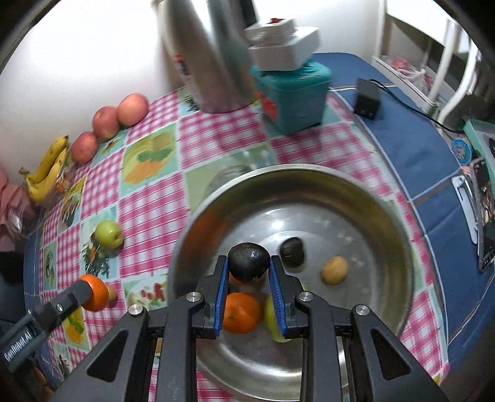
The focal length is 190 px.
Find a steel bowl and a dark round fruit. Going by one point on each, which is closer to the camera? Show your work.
Steel bowl: at (386, 210), depth ≈ 14.1 cm
Dark round fruit: at (248, 261), depth ≈ 10.4 cm
Compare the depths: 10.4 < 14.1
Closer to the camera: dark round fruit
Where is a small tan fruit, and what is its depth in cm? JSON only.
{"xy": [334, 270], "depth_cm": 14.6}
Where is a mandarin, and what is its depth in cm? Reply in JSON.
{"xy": [240, 312], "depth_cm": 13.8}
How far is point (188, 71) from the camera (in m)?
0.202
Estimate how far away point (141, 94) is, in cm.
31.6
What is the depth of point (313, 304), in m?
0.069
